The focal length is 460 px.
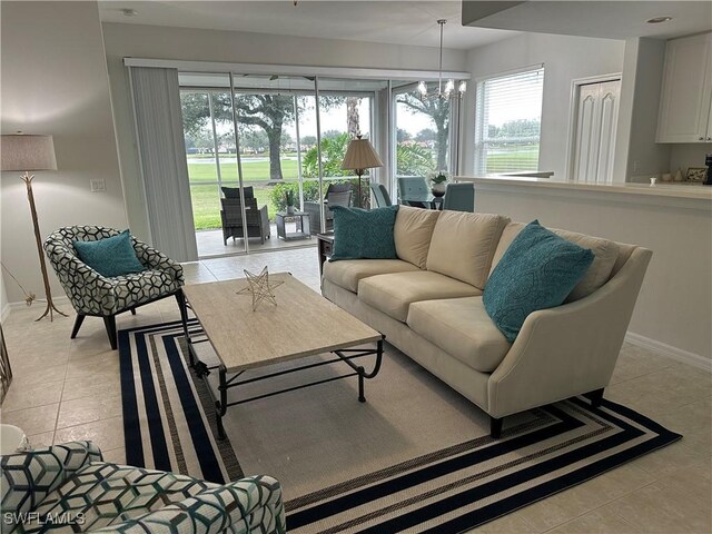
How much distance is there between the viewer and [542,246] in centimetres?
221

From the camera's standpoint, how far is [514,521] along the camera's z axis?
1725 mm

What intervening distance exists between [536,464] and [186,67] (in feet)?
18.7

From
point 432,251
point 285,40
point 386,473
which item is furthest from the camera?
point 285,40

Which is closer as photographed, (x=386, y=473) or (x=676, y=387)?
(x=386, y=473)

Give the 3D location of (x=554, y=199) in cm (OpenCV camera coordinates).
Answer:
(157, -53, 366)

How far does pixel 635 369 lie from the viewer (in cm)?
285

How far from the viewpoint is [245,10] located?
4965 mm

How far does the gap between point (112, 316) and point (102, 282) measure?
263mm

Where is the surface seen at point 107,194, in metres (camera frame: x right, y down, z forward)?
(-2.49, -0.73, 4.62)

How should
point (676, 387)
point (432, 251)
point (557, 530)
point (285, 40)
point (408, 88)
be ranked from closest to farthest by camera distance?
point (557, 530), point (676, 387), point (432, 251), point (285, 40), point (408, 88)

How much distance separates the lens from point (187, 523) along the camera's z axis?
2.81 ft

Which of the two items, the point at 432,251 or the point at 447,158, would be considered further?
the point at 447,158

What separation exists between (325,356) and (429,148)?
18.0 feet

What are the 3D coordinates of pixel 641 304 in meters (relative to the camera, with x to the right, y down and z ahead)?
(1.96, 0.26, 3.18)

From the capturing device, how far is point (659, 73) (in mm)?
4883

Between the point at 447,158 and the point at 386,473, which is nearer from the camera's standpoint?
the point at 386,473

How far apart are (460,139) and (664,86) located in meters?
3.13

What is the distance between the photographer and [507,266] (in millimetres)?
2375

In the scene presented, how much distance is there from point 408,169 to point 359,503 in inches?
257

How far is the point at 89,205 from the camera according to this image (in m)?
4.57

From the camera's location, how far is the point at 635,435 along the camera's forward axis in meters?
2.20

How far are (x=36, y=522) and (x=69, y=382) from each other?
1.96 m
